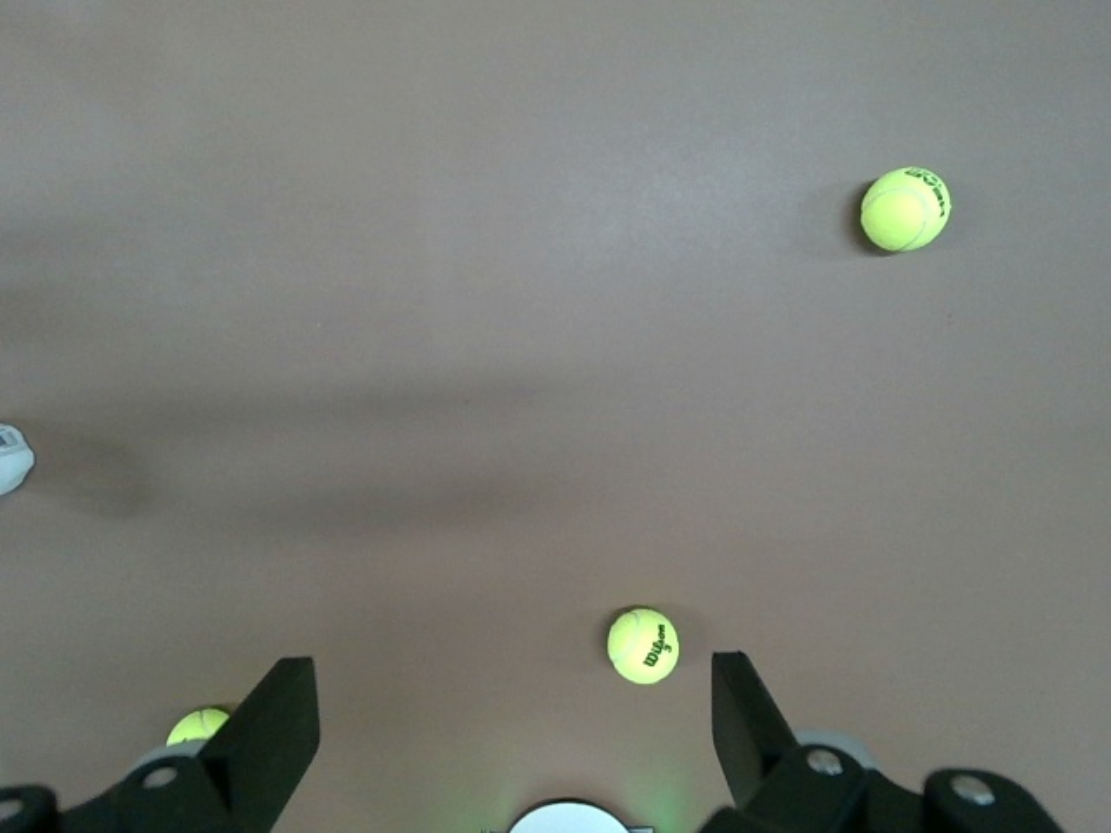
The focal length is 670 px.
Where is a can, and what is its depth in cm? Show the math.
Location: (9, 459)
Edge pixels: (17, 429), (17, 488)
Size in pixels = 488 − 429 = 59 px
Actual size ≈ 5.7 cm
Depth = focal length × actual size ÷ size in pixels = 670 × 5.7 ÷ 59 = 64.7 cm
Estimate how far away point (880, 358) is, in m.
0.613
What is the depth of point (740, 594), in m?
0.667
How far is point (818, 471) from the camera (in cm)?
63.7
